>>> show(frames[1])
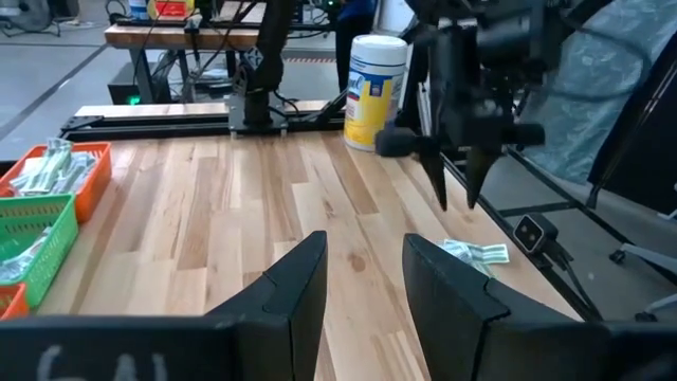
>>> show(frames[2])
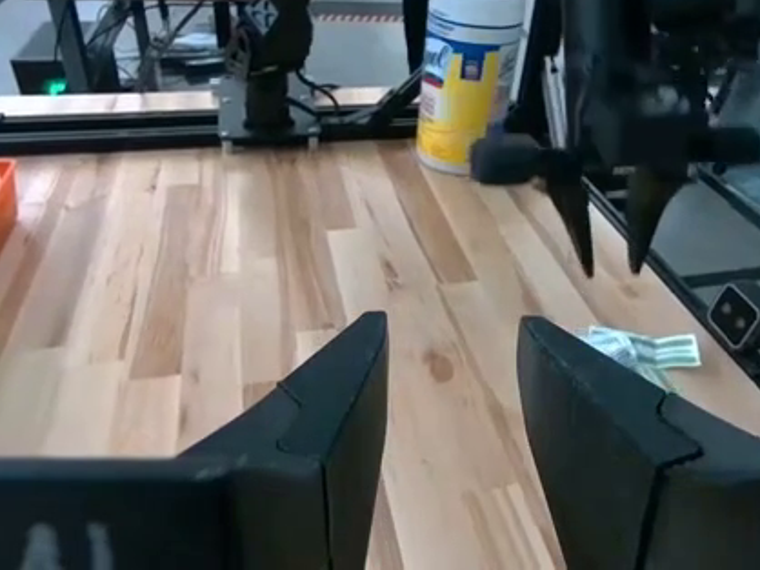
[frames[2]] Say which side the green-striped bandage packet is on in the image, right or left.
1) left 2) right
2) right
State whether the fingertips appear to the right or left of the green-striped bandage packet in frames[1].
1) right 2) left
2) left
